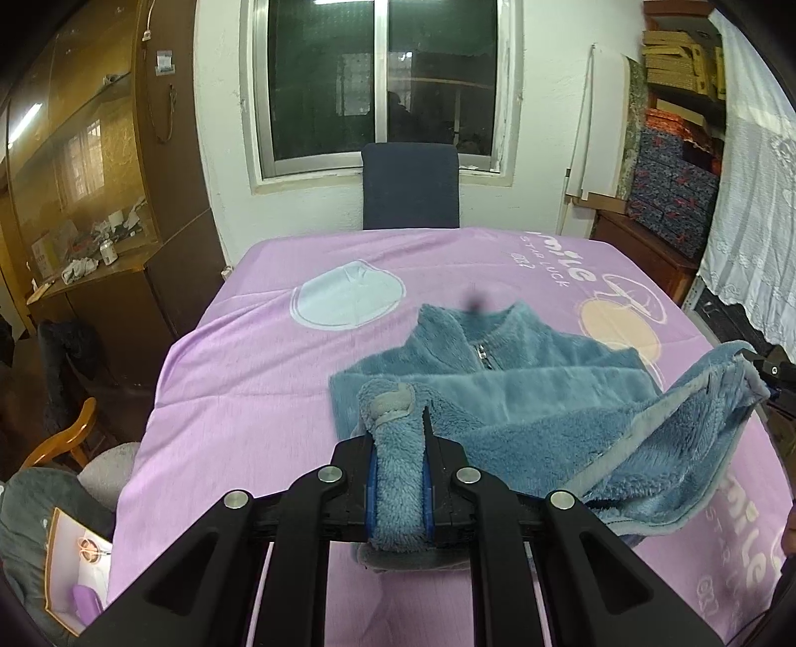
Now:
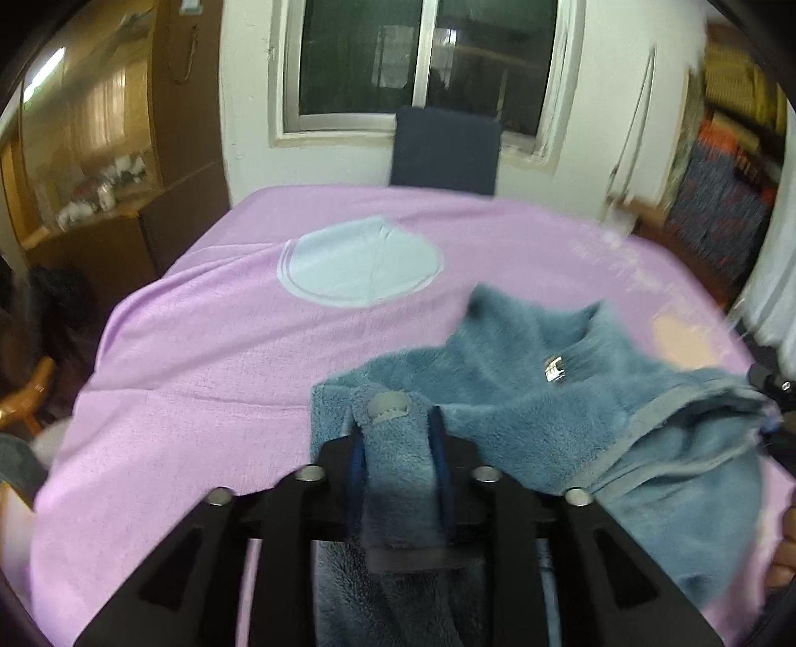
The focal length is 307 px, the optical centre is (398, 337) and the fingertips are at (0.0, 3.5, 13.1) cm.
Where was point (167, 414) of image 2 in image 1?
[235, 408]
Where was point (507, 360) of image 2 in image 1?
[443, 348]
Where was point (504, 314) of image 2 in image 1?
[438, 321]
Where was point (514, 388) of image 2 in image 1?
[449, 366]
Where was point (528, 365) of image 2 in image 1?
[455, 350]
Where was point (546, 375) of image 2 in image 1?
[474, 356]
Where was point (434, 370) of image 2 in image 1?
[398, 360]
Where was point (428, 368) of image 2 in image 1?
[395, 360]
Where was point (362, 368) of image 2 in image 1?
[356, 364]
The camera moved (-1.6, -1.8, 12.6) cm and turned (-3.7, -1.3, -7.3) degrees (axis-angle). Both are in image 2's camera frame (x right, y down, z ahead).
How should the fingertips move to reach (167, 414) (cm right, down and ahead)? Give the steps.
Same point in image 1: (235, 408)
Lens distortion: too large to triangulate
Estimated depth ≈ 15.5 cm
Right of the camera ≈ -15.2 cm
Down from the camera ≈ 5.1 cm
Offset = (right, down, depth) - fingertips = (-15.2, 5.1, 15.5) - (0.0, 3.5, 13.1) = (-15.2, 1.6, 2.4) cm
Between the fingers? no
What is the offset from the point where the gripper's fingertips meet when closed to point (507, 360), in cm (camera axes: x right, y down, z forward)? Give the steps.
Same point in image 1: (443, 348)
Lens distortion: too large to triangulate
Estimated depth ≈ 18.9 cm
Right of the camera ≈ 7.0 cm
Down from the camera ≈ 1.5 cm
Offset = (right, down, depth) - fingertips = (7.0, 1.5, 18.9) - (0.0, 3.5, 13.1) = (7.0, -2.0, 5.8) cm
Between the fingers? no
